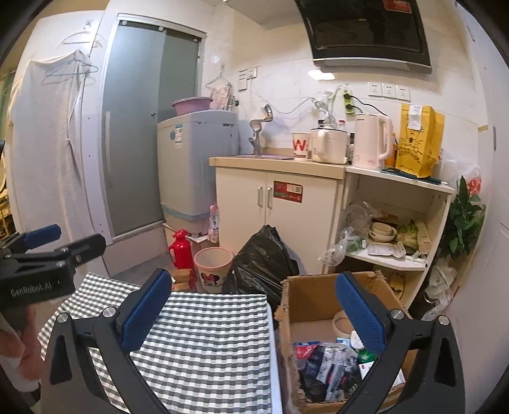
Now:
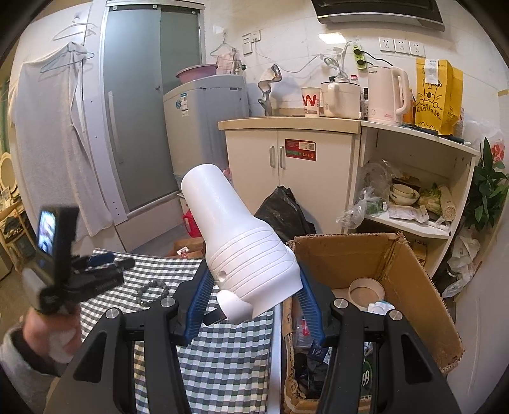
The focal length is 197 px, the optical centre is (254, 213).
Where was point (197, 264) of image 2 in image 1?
[194, 298]
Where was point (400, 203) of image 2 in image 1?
[378, 241]
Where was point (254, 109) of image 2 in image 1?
[243, 145]
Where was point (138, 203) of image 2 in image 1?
[124, 228]
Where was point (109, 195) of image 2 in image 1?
[97, 217]
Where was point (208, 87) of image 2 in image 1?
[203, 121]
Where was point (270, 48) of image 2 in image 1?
[264, 86]
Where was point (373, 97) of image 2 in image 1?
[358, 144]
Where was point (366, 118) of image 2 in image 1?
[350, 162]
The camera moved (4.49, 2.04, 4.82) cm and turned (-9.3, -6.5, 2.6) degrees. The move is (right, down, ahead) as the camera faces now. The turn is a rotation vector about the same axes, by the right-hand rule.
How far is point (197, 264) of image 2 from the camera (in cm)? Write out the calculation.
Same point in image 1: (194, 298)
Lens distortion: too large to triangulate
Estimated depth ≈ 44.0 cm
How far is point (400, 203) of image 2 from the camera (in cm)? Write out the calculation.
Same point in image 1: (378, 241)
Lens distortion: too large to triangulate
Estimated depth ≈ 69.6 cm
